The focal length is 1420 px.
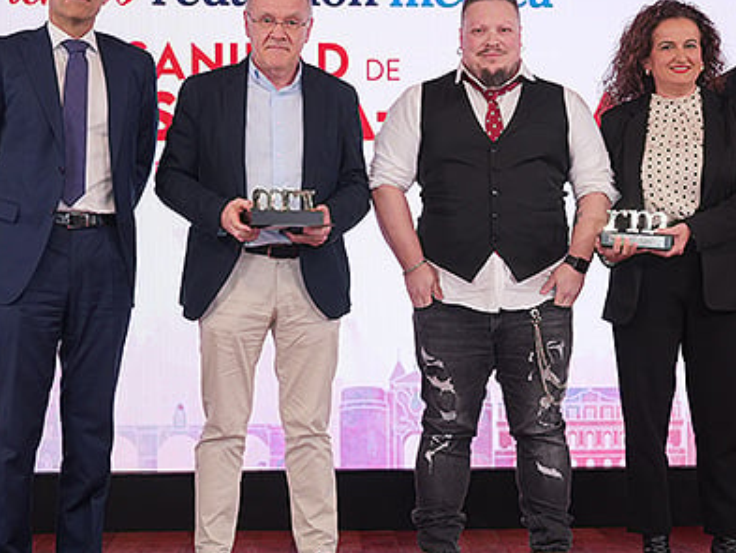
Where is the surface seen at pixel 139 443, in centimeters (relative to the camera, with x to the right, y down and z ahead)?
(-82, 60, 511)

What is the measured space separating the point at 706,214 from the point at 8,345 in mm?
1878

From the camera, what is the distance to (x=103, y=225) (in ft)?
12.3

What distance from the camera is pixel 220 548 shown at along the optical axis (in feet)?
12.8

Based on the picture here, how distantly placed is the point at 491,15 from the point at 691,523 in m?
2.17

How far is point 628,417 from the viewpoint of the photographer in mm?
3962

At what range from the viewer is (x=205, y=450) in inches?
153

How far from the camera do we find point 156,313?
5099 millimetres

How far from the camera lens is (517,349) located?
391 centimetres

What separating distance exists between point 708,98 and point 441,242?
2.80 ft

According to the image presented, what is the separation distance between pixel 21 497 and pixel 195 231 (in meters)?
0.84

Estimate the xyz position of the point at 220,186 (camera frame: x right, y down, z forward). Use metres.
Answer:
(-0.40, -0.24, 3.85)

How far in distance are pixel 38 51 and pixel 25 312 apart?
26.7 inches

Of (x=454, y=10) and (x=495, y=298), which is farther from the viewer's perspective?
(x=454, y=10)

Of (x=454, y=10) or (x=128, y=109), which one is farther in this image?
(x=454, y=10)

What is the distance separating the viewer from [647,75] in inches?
159

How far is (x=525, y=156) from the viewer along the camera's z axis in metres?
3.90

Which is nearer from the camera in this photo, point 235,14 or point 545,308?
point 545,308

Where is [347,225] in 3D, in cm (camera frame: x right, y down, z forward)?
(-5, -14, 382)

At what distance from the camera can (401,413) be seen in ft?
16.8

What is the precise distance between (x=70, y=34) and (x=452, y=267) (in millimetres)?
1188
